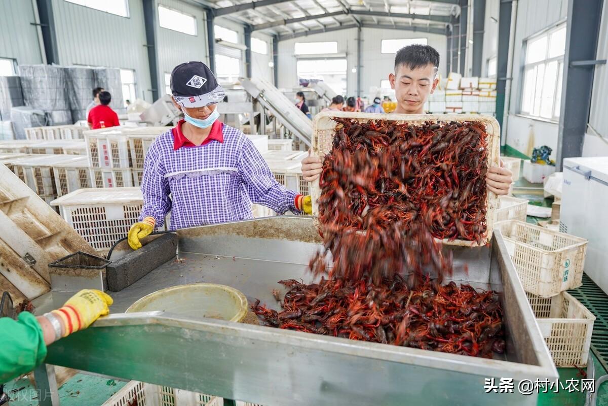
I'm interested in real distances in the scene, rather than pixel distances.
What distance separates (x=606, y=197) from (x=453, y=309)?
3.35 meters

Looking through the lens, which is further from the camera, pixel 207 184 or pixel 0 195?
pixel 207 184

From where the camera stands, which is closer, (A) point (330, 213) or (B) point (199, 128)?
(A) point (330, 213)

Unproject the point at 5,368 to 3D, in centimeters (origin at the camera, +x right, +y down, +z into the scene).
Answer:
(-93, 51, 131)

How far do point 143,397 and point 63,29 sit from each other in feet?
50.3

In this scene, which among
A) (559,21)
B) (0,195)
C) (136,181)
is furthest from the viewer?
(559,21)

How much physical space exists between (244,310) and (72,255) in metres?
1.08

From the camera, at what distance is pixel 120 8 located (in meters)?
17.1

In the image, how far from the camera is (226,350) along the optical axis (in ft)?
4.70

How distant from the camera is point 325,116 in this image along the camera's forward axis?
2125 millimetres

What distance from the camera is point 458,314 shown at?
182 centimetres

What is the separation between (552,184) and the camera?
23.3ft

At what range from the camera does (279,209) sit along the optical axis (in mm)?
2854

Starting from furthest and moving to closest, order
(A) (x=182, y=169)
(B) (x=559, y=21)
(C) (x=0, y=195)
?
(B) (x=559, y=21) > (A) (x=182, y=169) > (C) (x=0, y=195)

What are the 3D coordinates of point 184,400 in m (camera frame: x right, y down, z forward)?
(-0.66, 1.08, 2.31)

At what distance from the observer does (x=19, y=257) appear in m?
2.16

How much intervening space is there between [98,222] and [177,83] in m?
1.92

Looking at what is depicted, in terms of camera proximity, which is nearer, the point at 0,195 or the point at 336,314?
the point at 336,314

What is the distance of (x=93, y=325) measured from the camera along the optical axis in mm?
1556

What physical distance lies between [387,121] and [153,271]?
156 centimetres

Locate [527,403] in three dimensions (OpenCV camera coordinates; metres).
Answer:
(0.63, 0.56, 1.18)

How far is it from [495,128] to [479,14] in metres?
16.8

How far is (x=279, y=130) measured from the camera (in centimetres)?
1257
